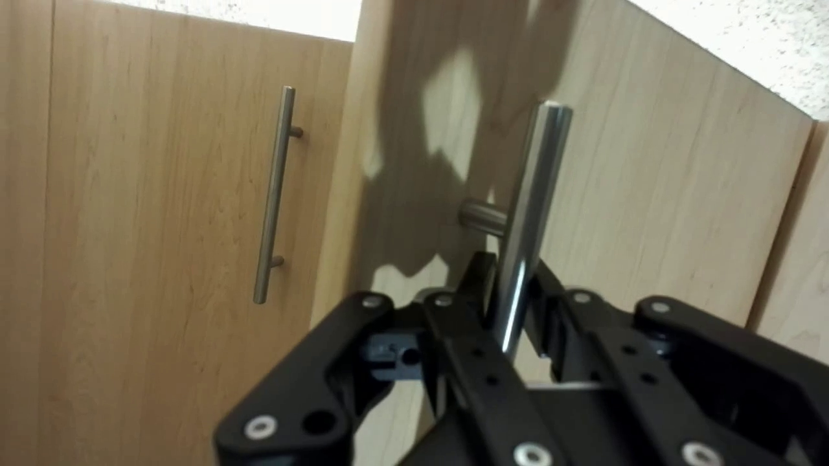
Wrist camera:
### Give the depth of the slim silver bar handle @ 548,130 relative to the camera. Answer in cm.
13.1

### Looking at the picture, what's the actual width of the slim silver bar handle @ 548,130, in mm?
11

